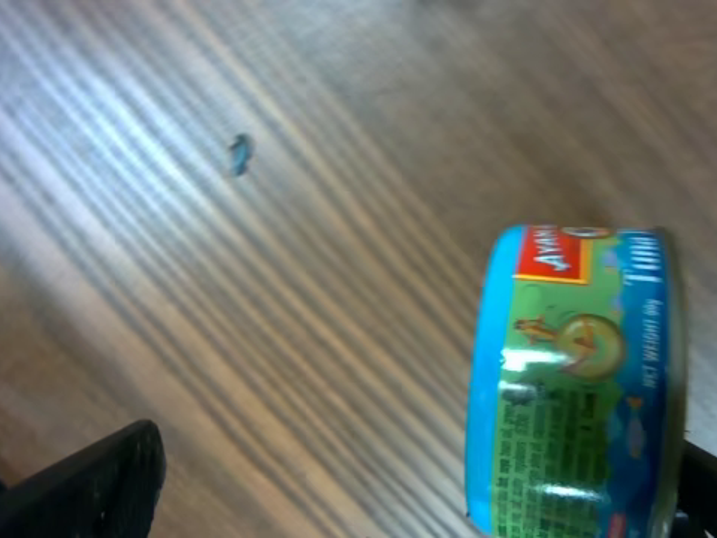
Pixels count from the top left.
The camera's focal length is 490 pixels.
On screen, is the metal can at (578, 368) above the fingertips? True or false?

true

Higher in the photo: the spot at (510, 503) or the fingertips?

the fingertips

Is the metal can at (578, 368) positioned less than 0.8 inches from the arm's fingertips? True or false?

false

